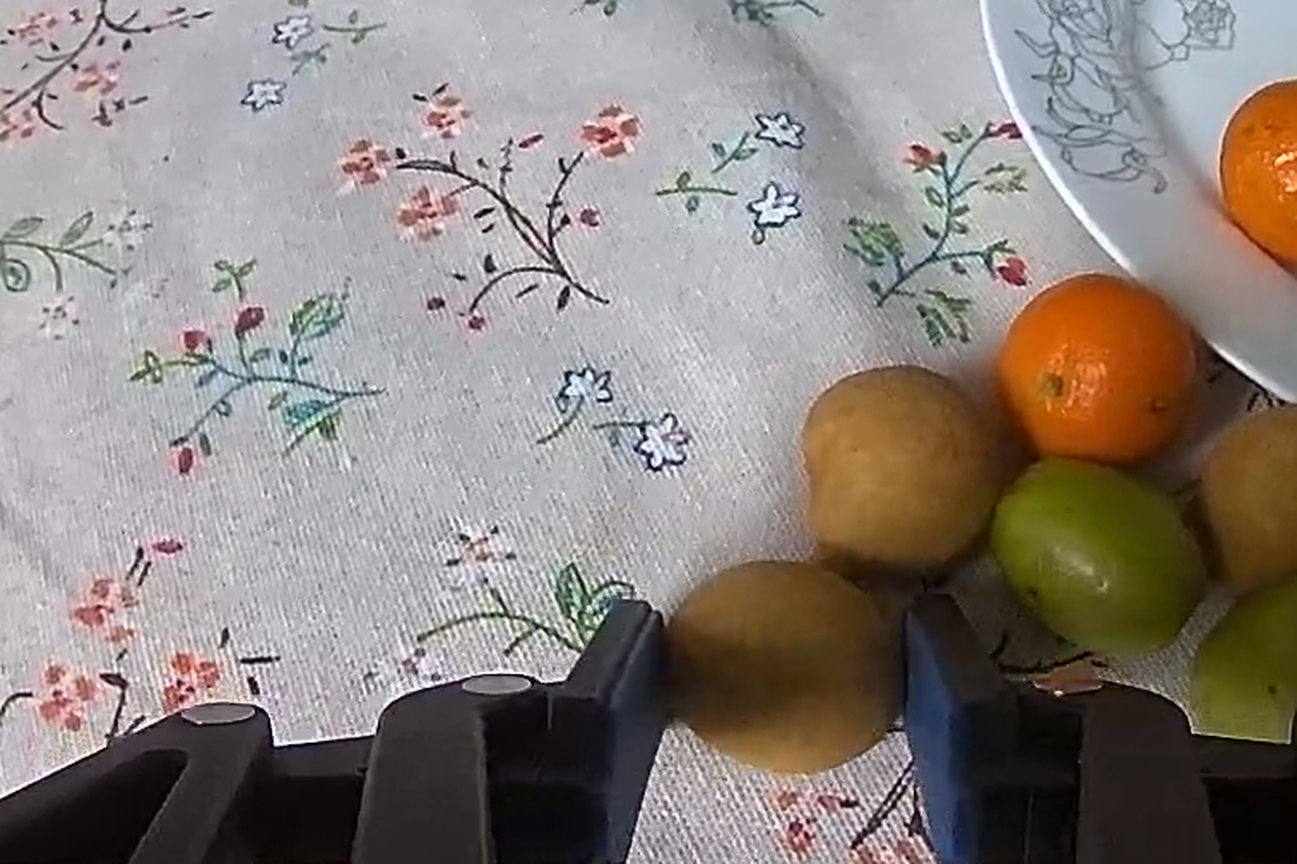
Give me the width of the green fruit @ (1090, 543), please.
Approx. 0.030 m.
